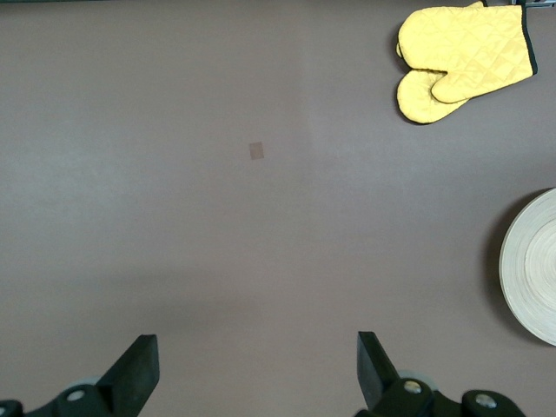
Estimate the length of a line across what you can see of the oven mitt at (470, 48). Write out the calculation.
Physical size ≈ 21.7 cm
Endpoints: (407, 62), (528, 37)
Size in the image = √((528 - 407)² + (62 - 37)²) = 124 px
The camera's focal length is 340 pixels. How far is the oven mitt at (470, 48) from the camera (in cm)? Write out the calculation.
Depth = focal length × physical size / size in the image = 340 × 21.7 / 124 = 59.5 cm
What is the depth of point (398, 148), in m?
0.611
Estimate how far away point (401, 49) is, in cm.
57.7
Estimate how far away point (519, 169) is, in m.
0.614
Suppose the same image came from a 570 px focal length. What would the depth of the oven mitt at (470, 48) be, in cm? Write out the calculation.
Depth = focal length × physical size / size in the image = 570 × 21.7 / 124 = 99.8 cm
